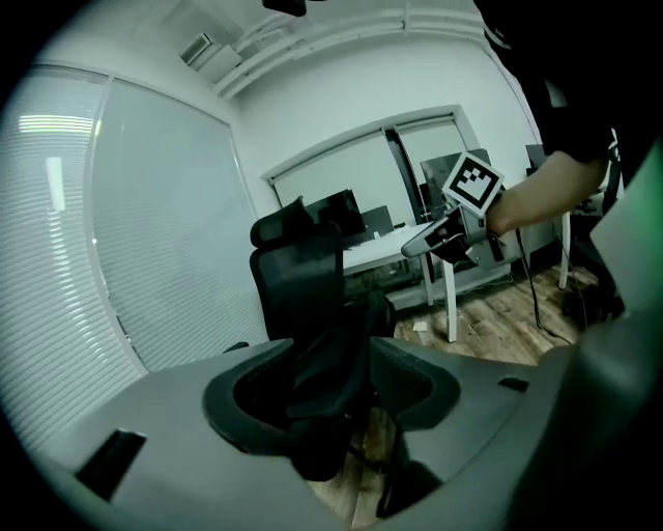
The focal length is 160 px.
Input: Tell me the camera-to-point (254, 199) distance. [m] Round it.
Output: 1.4
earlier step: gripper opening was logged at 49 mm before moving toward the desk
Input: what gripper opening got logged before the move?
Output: 49 mm
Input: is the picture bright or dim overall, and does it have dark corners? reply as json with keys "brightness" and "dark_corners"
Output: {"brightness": "bright", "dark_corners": true}
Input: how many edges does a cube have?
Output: 12 edges
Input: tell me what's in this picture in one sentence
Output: a fisheye view of an office with a black mesh-backed chair, white desks with monitors, closed blinds, and an arm holding a device with a black and white marker.
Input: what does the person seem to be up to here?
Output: someone seems to be holding out a gripper device with a square black and white marker on it in an office, but the exact task isn't clear.
